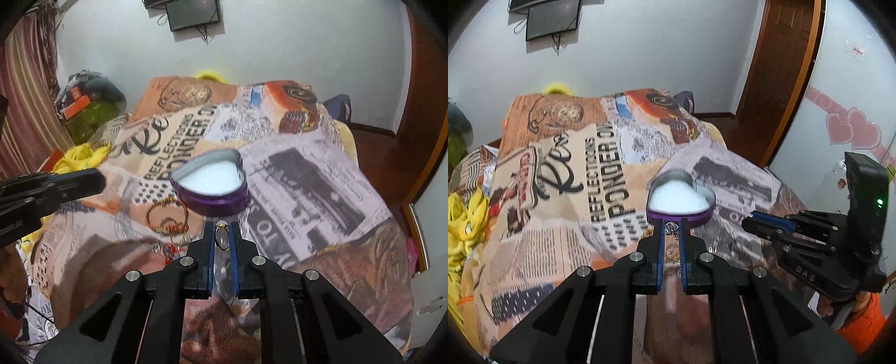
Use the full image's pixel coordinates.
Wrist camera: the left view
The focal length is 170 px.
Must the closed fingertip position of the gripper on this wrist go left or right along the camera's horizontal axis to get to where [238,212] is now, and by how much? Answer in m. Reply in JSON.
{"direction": "right", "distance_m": 0.022}

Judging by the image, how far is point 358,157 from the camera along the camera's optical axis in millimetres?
1075

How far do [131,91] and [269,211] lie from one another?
5.869 ft

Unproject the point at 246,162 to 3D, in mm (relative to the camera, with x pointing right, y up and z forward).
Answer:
(43, 36, 265)

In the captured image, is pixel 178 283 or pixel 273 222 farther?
pixel 273 222

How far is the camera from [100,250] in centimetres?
15.8

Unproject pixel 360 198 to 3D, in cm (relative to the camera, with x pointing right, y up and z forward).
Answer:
(19.0, -1.8, 17.2)

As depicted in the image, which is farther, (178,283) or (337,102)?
(337,102)

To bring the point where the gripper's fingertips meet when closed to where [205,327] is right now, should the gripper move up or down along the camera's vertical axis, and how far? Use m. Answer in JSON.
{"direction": "down", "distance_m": 0.082}

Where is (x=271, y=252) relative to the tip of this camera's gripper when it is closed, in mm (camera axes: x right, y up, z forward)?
(50, -27, 21)

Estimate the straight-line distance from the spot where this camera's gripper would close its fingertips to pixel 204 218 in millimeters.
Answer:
73

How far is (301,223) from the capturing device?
0.164 metres

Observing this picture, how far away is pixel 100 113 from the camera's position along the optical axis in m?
1.280

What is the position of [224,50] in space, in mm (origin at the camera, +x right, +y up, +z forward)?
(48, 1065, 1056)

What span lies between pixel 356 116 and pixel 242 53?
1238 millimetres

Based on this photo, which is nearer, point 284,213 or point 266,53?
point 284,213

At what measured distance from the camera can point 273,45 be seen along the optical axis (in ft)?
3.140

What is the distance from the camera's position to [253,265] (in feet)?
0.246

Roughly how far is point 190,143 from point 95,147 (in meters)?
0.900

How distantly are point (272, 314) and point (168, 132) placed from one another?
0.388 meters

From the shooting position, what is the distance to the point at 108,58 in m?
1.090

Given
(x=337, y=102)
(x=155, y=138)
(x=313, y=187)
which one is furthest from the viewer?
(x=337, y=102)

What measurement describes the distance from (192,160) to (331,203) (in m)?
0.193

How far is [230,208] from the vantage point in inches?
7.39

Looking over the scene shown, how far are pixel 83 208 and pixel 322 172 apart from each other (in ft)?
1.167

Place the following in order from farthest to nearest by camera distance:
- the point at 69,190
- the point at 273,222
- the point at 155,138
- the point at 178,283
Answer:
1. the point at 155,138
2. the point at 273,222
3. the point at 69,190
4. the point at 178,283

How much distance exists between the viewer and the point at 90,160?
51.5 centimetres
